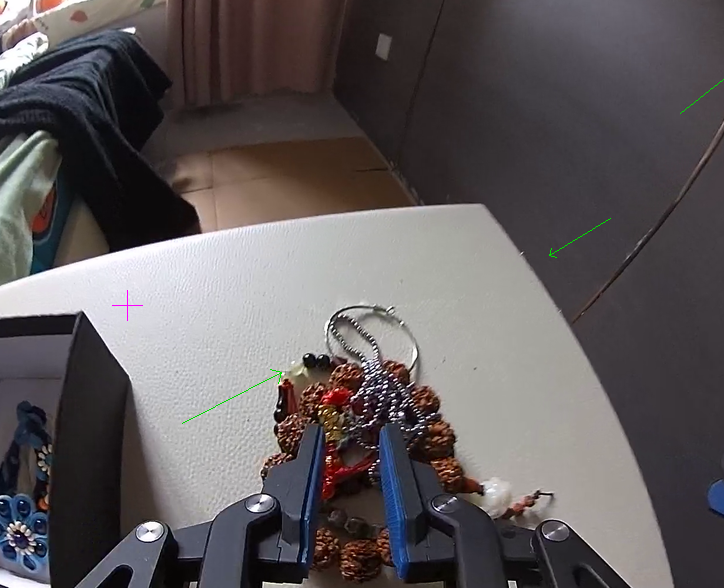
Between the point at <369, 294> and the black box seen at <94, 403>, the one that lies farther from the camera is the point at <369, 294>.
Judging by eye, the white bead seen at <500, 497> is 129 mm from the camera.
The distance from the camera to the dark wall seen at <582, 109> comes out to 466 mm.
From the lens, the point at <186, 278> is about 197 mm away.
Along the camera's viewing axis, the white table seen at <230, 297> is 194 mm out.
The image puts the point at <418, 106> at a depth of 917 mm.
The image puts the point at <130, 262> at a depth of 197 mm.
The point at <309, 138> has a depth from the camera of 1192 mm.
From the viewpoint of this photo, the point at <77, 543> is 70 mm away.
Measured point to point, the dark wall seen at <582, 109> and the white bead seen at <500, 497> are 609 mm apart.
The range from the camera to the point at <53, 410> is 127 mm.
